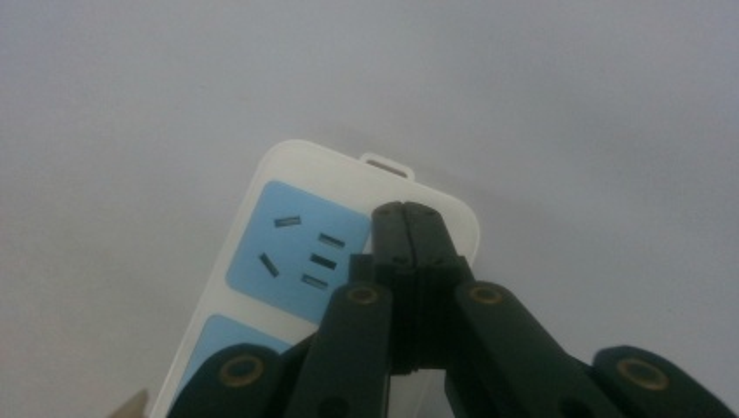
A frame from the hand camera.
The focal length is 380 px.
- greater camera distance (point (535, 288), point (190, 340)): Point (535, 288)
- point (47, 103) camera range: 14.8 cm
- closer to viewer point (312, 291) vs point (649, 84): Point (312, 291)
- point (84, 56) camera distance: 15.0 cm
